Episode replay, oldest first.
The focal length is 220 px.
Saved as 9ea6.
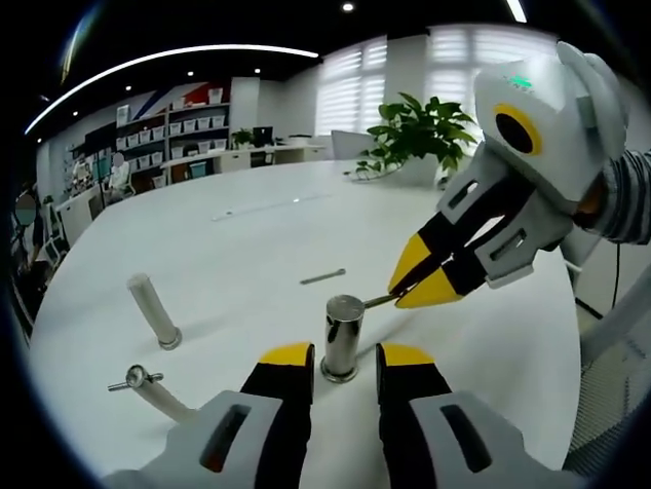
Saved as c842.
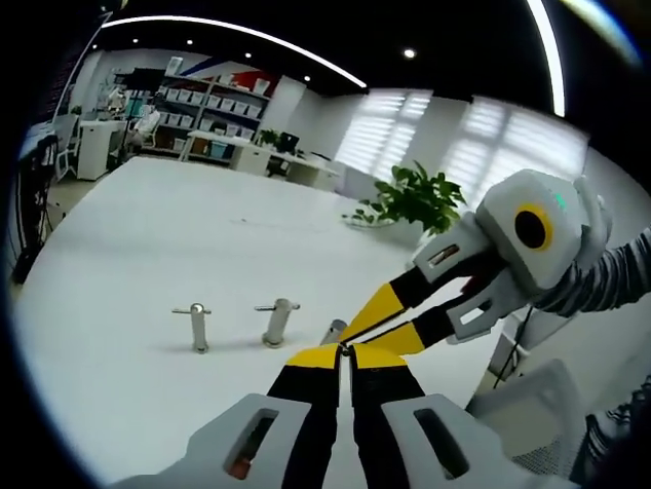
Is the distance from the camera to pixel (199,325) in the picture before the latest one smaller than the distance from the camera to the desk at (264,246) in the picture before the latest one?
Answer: yep
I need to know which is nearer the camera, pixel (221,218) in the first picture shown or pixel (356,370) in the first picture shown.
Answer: pixel (356,370) in the first picture shown
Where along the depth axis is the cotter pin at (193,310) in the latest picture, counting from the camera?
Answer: 167 mm
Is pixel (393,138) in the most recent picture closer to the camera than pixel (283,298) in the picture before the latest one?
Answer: nope
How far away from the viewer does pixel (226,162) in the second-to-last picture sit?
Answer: 2352 mm
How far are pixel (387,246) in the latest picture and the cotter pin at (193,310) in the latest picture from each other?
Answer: 725 mm
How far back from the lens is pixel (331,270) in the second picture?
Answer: 470 mm
